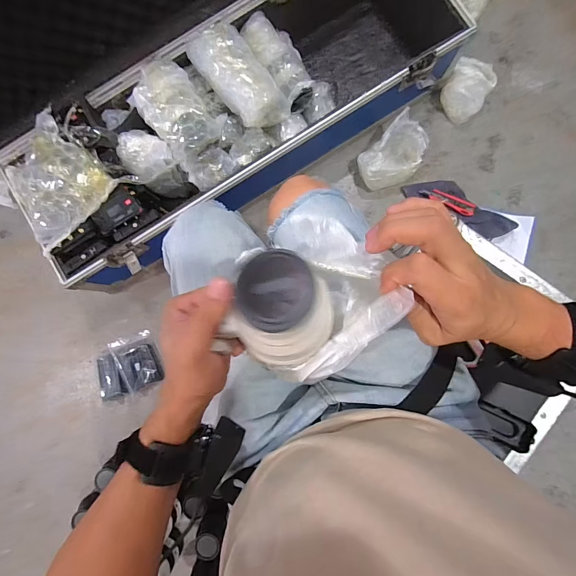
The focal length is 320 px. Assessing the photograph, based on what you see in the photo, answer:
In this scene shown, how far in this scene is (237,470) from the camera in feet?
1.253

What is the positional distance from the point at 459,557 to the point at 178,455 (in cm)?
22.4

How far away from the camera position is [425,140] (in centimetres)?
86.5

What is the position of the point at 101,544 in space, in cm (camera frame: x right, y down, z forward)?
(-15.1, 20.7, 26.2)

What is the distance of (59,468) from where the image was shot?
37.16 inches

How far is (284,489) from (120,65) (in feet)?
3.098

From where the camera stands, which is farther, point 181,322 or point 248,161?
point 248,161

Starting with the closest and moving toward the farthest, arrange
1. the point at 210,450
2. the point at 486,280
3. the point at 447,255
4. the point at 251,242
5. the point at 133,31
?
the point at 447,255, the point at 486,280, the point at 210,450, the point at 251,242, the point at 133,31

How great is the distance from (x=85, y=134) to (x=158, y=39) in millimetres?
292

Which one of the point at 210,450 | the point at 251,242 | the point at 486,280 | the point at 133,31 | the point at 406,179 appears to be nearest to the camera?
the point at 486,280

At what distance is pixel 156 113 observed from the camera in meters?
0.709

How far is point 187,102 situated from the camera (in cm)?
70.1

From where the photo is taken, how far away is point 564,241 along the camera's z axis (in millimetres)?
919

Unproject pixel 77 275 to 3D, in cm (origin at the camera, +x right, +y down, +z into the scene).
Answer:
(-47.9, -2.9, 73.6)

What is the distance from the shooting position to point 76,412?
95.1 centimetres

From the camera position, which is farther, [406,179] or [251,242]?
[406,179]

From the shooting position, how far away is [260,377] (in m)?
0.396

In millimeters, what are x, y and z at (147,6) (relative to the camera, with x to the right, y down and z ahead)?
(-310, -623, 716)

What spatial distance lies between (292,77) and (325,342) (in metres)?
0.748

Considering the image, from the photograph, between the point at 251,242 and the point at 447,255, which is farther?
the point at 251,242

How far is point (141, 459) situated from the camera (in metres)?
0.278

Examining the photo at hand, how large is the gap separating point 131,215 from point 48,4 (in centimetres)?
41.7

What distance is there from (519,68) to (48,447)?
180.1 centimetres
